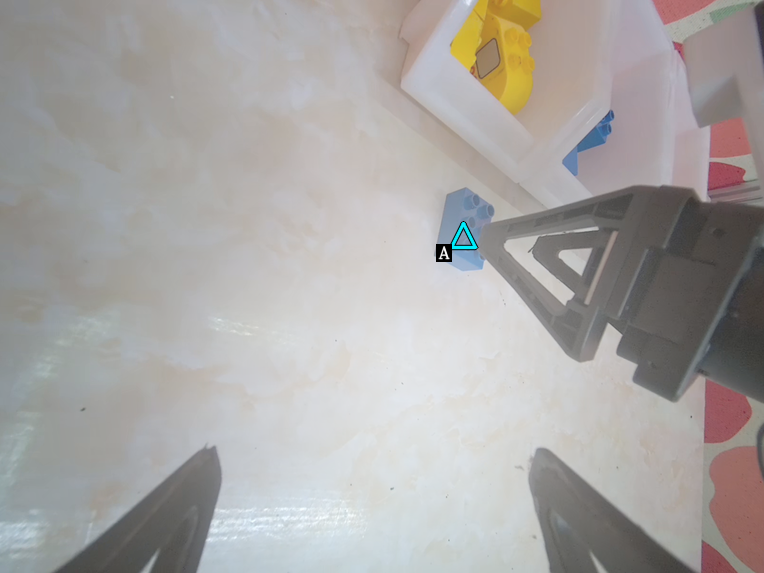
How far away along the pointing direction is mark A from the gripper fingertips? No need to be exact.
About 153 millimeters, forward only.

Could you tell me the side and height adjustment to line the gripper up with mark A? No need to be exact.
Move the gripper 65 millimeters to the right and 13 millimeters up.

